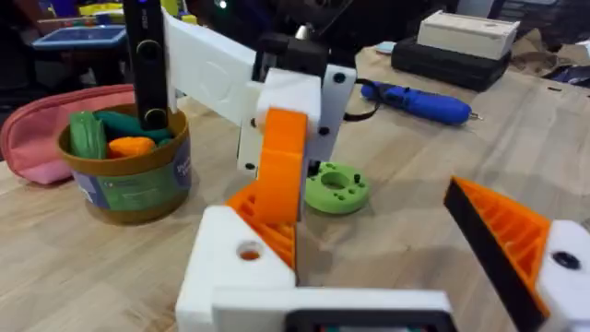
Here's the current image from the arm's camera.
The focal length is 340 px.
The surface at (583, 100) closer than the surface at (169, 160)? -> Nope
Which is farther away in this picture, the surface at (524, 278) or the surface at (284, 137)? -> The surface at (284, 137)
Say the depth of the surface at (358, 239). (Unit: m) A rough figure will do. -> ~0.38 metres
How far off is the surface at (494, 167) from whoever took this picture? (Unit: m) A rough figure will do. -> ~0.50 metres
